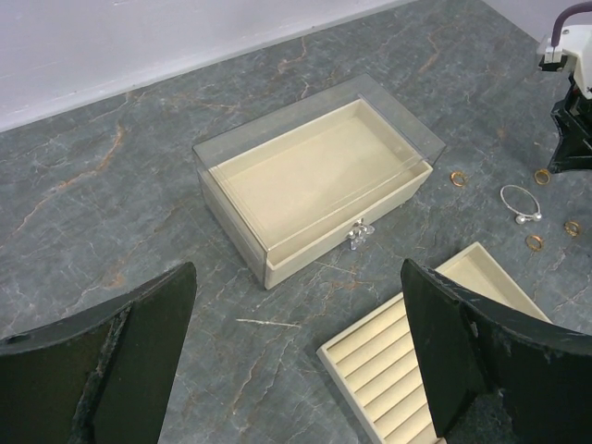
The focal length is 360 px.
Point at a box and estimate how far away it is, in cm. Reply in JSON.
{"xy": [297, 182], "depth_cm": 42.1}
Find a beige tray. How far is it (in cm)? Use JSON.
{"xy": [371, 361], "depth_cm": 36.0}
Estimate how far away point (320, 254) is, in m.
0.413
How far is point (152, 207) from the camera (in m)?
0.432
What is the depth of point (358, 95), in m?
0.452
